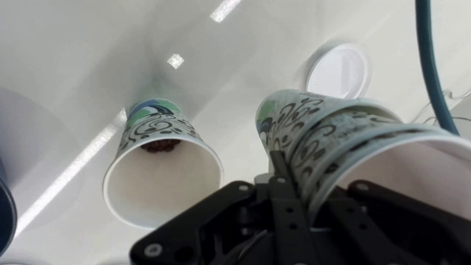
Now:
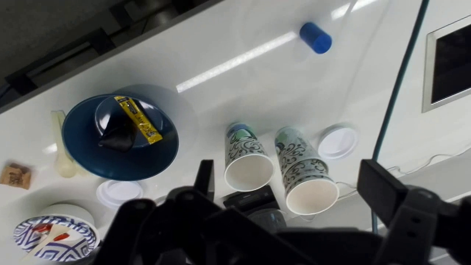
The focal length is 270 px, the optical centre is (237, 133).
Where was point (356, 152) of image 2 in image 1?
[373, 87]
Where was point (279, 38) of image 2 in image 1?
out of view
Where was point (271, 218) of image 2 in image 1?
hidden
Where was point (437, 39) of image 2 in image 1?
out of view
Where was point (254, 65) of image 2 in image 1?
out of view
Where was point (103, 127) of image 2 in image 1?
out of view
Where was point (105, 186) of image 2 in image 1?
out of view
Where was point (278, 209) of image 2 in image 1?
hidden
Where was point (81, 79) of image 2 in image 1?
out of view
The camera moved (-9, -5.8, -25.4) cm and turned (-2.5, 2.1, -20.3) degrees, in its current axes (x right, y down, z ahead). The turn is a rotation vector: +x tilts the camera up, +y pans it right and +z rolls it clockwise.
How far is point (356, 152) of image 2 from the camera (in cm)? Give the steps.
In image 1: (373, 87)
Lens distortion: small
With the camera's turn undone = (373, 87) rotated by (2.5, -2.1, 20.3) degrees = (371, 124)
Parallax in y = 124 − 152 = -28 px
Pixels from centre = 124 − 133 = -9 px
Depth = (focal length × move down − pixels from centre × move ahead) / parallax = (270 × (-5.8) − (-9) × (-25.4)) / (-28) = (-1566 − 228.6) / (-28) = -1794.6 / (-28) = 64.1 cm
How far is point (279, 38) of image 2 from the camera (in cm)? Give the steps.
In image 1: out of view, so can't triangulate
Depth ≈ 44.0 cm
